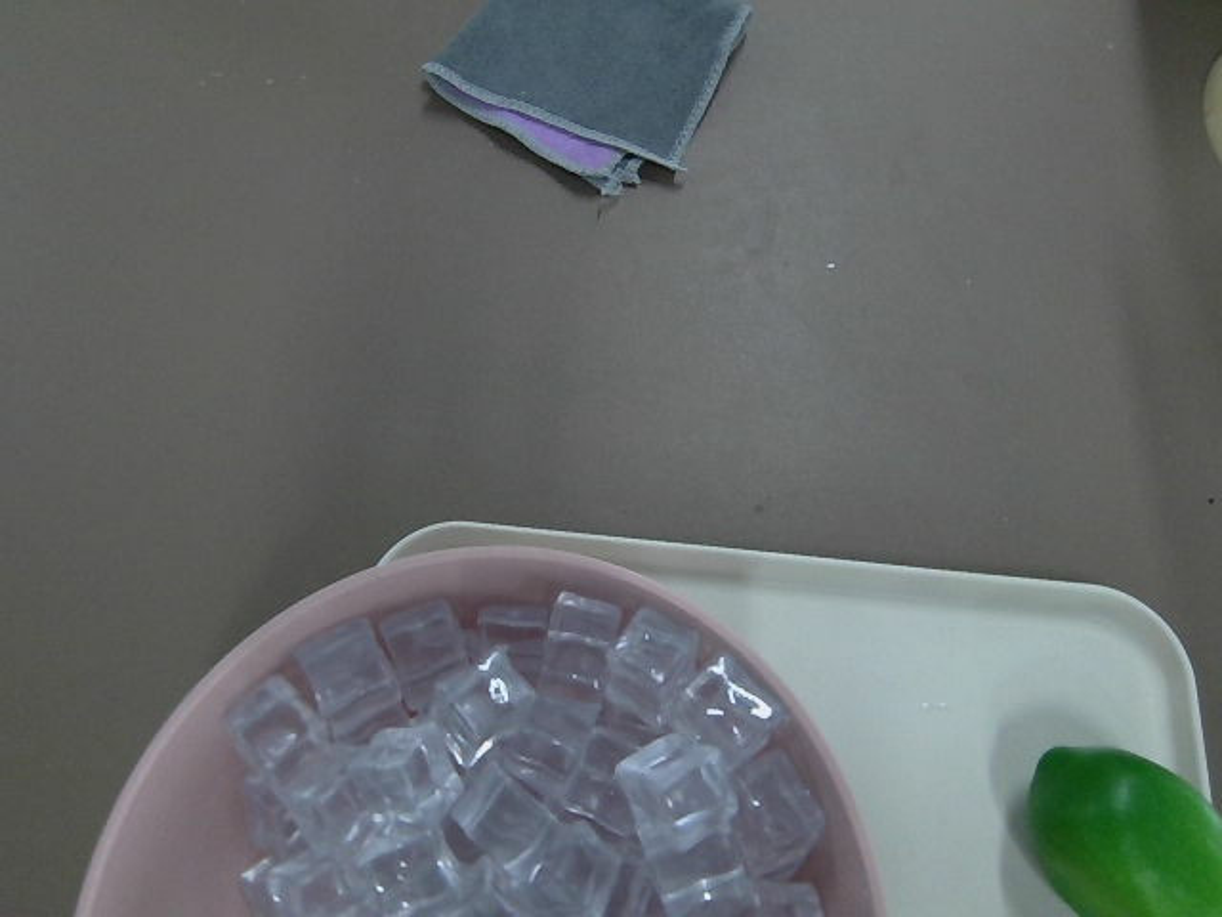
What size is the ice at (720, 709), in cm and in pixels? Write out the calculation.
True span: about 2.5 cm
Edge pixels: (692, 681), (759, 748)
Span in the image = sqrt((759 - 692)^2 + (748 - 681)^2) = 95 px
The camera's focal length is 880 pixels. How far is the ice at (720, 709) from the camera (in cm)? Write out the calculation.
Distance = focal length * true span / span in the image = 880 * 2.5 / 95 = 23.2 cm
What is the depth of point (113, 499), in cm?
36.0
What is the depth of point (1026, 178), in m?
0.421
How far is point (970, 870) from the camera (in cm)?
30.9
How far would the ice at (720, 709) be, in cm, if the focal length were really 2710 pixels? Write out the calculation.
Distance = focal length * true span / span in the image = 2710 * 2.5 / 95 = 71.3 cm
